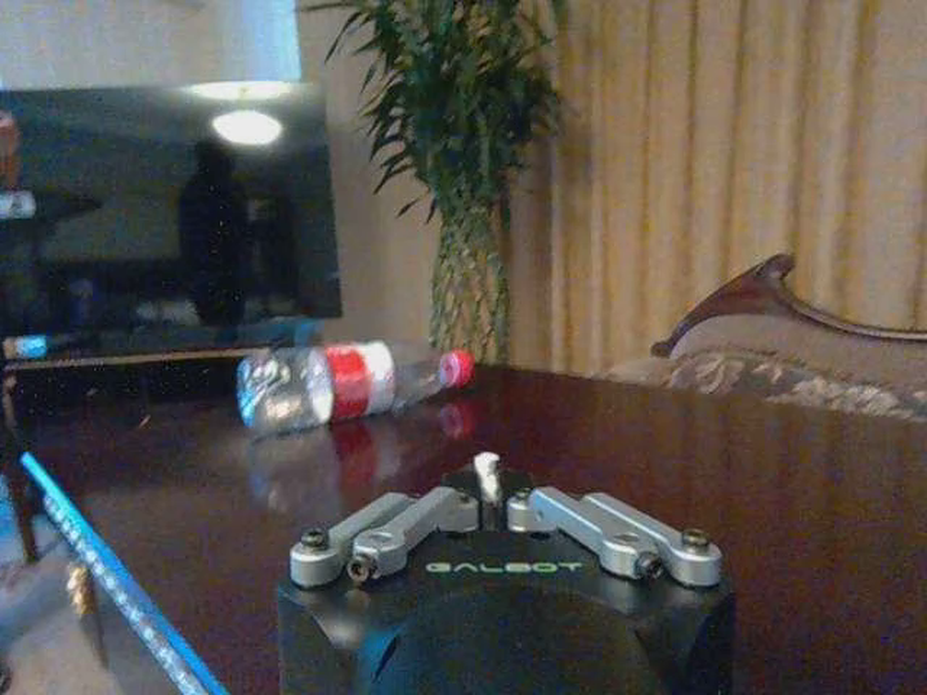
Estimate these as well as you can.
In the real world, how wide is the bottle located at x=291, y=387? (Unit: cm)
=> 6.2
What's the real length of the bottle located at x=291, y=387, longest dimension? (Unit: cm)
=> 21.1
